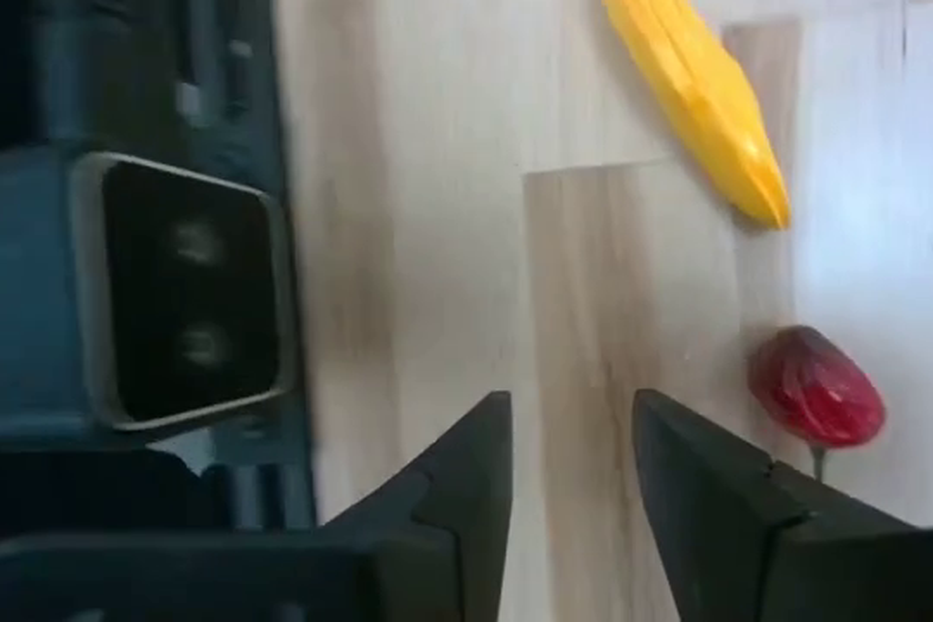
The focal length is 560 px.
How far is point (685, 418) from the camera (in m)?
0.090
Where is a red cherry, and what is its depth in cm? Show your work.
Position in the image: (816, 387)
Edges: (772, 335), (857, 446)
Size in pixels = √((857 - 772)² + (446 - 335)²) = 140 px
Real size ≈ 2.5 cm
Distance from the camera = focal length · real size / size in pixels = 560 · 2.5 / 140 = 10.0 cm
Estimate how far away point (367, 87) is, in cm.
12.5
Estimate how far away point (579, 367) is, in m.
0.120
